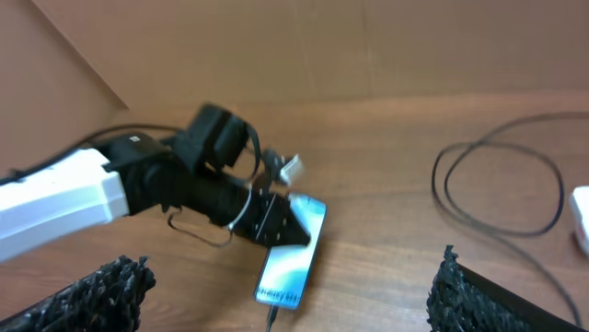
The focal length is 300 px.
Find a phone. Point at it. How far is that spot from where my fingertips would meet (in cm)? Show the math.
Where the fingertips would meet: at (291, 274), depth ≈ 9.5 cm
Phone: at (289, 258), depth ≈ 44.3 cm
Forward = object depth − fingertip depth = 44.3 − 9.5 = 34.8 cm
Right of the fingertips ≈ -0.3 cm
Down from the fingertips ≈ 10.4 cm
Straight-line distance = √(forward² + right² + down²) = √(34.8² + (-0.3)² + 10.4²) = 36.3 cm
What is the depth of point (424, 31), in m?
0.58
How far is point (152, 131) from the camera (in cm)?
92.3
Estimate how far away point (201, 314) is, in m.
0.53
